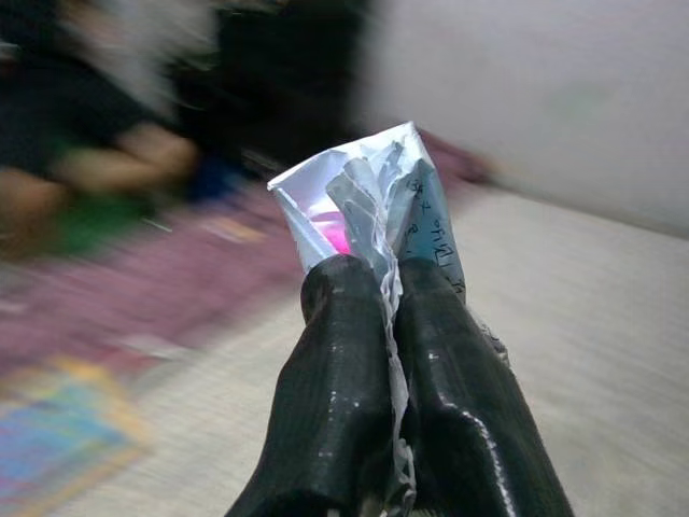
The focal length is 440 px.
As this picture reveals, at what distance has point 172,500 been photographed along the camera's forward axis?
0.45 metres

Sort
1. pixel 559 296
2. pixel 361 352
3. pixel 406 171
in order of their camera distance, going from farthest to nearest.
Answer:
pixel 559 296 > pixel 406 171 > pixel 361 352

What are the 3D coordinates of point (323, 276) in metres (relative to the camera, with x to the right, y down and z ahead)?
(-0.004, 0.004, 0.090)

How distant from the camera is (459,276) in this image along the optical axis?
12.0 cm

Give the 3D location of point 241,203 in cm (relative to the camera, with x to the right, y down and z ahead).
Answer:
(-25.5, -13.2, 111.1)

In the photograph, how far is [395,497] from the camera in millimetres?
64

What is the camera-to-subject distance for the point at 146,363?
61.7cm

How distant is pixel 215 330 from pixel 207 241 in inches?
10.89

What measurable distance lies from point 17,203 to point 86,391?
27.20 inches

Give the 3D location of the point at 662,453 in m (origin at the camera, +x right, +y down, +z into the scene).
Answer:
(0.391, 0.242, 0.538)

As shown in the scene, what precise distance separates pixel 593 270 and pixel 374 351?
3.321ft

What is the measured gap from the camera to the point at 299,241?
11.2 cm

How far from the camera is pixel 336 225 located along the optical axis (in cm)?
11.1

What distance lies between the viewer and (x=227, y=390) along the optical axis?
59.0cm

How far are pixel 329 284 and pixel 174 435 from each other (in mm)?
526

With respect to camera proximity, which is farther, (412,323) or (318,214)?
(318,214)

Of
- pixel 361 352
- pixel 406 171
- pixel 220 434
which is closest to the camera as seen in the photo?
pixel 361 352

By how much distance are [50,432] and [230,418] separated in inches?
7.88

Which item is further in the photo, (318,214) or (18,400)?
(18,400)

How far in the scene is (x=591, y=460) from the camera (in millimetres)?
521

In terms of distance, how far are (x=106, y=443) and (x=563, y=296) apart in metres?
0.79

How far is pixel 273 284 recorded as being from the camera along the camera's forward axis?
0.79 meters

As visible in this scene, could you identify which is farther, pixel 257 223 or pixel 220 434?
pixel 257 223
